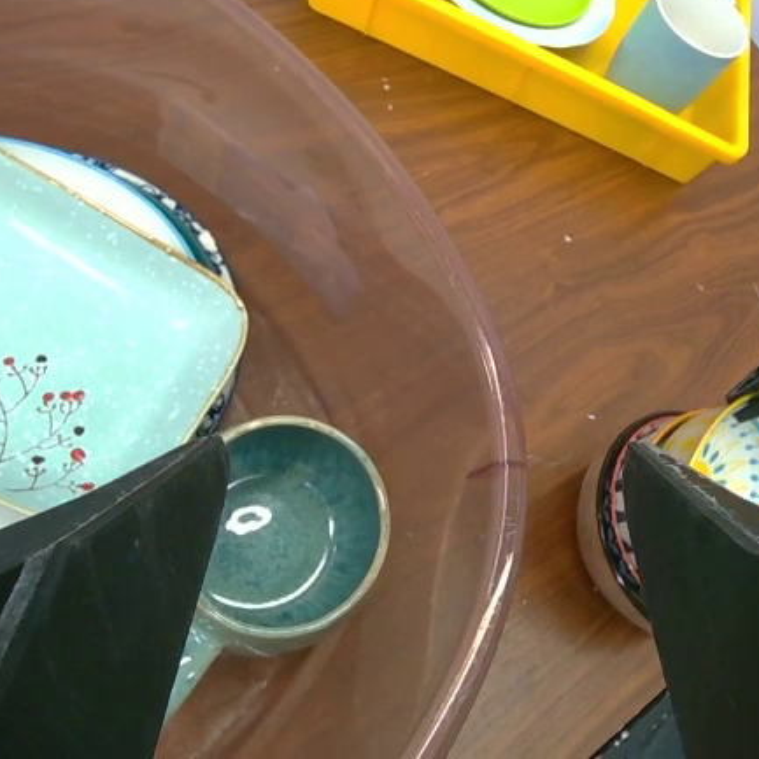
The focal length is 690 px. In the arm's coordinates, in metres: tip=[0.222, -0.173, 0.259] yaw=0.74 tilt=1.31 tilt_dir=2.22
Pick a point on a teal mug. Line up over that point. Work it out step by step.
Teal mug: pixel (298, 553)
Spot straight below the gripper: (292, 579)
Error right in the image: about 0.003 m
Error up in the image: about 0.014 m
Image right, in the arm's axes = (cos(yaw), sin(yaw)) = (cos(0.74), sin(0.74)) = (0.738, 0.674)
Image up, in the arm's axes = (-sin(yaw), cos(yaw)) = (-0.674, 0.738)
Move = error right * image right + error up * image up = 0.003 * (0.738, 0.674) + 0.014 * (-0.674, 0.738) = (-0.007, 0.012) m
New position = tip + move = (0.222, -0.173) + (-0.007, 0.012) = (0.215, -0.161) m
Length of the move = sqrt((-0.007)^2 + 0.012^2) = 0.014 m
Lined up already (within 0.02 m)? 0.014 < 0.02, so yes
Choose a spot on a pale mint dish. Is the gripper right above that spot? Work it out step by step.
Pale mint dish: pixel (30, 302)
Spot straight below the gripper: (292, 579)
Error right in the image: about -0.136 m
Error up in the image: about 0.111 m
Image right, in the arm's axes = (cos(yaw), sin(yaw)) = (cos(0.74), sin(0.74)) = (0.738, 0.674)
Image up, in the arm's axes = (-sin(yaw), cos(yaw)) = (-0.674, 0.738)
Move = error right * image right + error up * image up = -0.136 * (0.738, 0.674) + 0.111 * (-0.674, 0.738) = (-0.175, -0.010) m
New position = tip + move = (0.222, -0.173) + (-0.175, -0.010) = (0.047, -0.183) m
Length of the move = sqrt((-0.175)^2 + (-0.010)^2) = 0.175 m
Lined up (within 0.02 m)? 0.175 >= 0.02, so no
